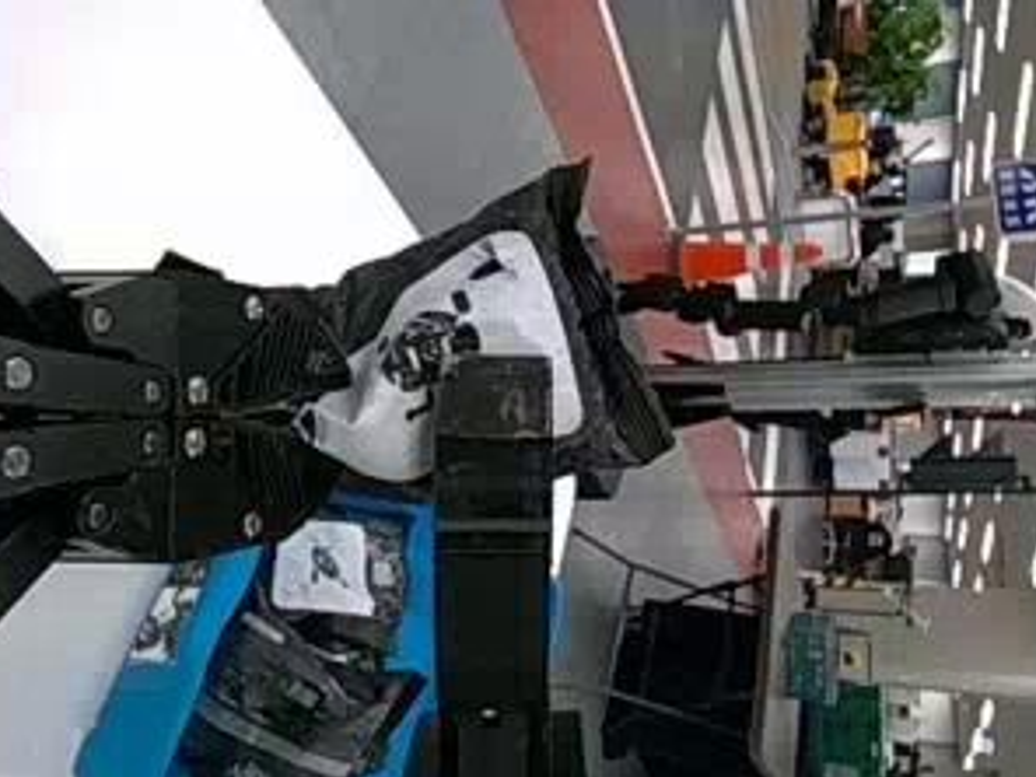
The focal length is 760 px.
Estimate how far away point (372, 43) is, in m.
1.730
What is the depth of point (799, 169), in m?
8.666
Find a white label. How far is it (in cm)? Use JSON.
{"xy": [323, 551], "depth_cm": 41.6}
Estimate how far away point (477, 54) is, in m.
2.162
